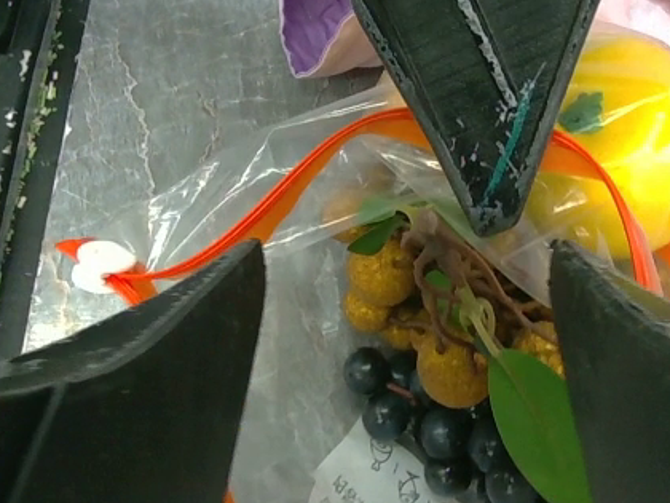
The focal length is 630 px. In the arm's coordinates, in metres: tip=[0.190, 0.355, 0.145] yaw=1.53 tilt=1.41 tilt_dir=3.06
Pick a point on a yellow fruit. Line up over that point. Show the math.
Yellow fruit: at (383, 275)
Going straight down, the gripper lands at: (326, 371)
Gap right in the image ≈ 0.010 m
Gap up in the image ≈ 0.020 m
Image right, in the arm's axes = (cos(yaw), sin(yaw)) = (cos(1.53), sin(1.53)) = (0.041, 0.999)
Image up, in the arm's axes = (-sin(yaw), cos(yaw)) = (-0.999, 0.041)
Move = gap right × image right + gap up × image up = 0.010 × (0.041, 0.999) + 0.020 × (-0.999, 0.041) = (-0.020, 0.011) m
New position = tip + move = (0.190, 0.355) + (-0.020, 0.011) = (0.170, 0.366) m
Length of the move = √((-0.020)² + 0.011²) = 0.023 m
Lined up already (within 0.02 m)? 0.023 ≥ 0.02, so no
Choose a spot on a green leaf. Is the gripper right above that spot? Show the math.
Green leaf: at (528, 392)
Going straight down, the gripper lands at: (326, 371)
Gap right in the image ≈ 0.037 m
Gap up in the image ≈ -0.029 m
Image right, in the arm's axes = (cos(yaw), sin(yaw)) = (cos(1.53), sin(1.53)) = (0.041, 0.999)
Image up, in the arm's axes = (-sin(yaw), cos(yaw)) = (-0.999, 0.041)
Move = gap right × image right + gap up × image up = 0.037 × (0.041, 0.999) + (-0.029) × (-0.999, 0.041) = (0.030, 0.036) m
New position = tip + move = (0.190, 0.355) + (0.030, 0.036) = (0.220, 0.391) m
Length of the move = √(0.030² + 0.036²) = 0.047 m
Lined up (within 0.02 m)? 0.047 ≥ 0.02, so no
